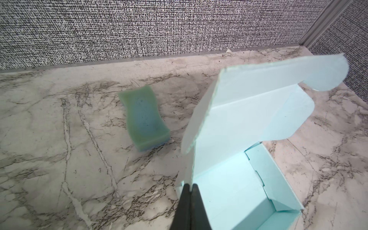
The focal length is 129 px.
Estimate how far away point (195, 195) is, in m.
0.08
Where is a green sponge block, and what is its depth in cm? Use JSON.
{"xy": [143, 119], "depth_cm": 22.0}
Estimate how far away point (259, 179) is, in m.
0.22
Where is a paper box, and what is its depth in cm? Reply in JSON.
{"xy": [238, 179], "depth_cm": 20.8}
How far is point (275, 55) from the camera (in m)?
0.44
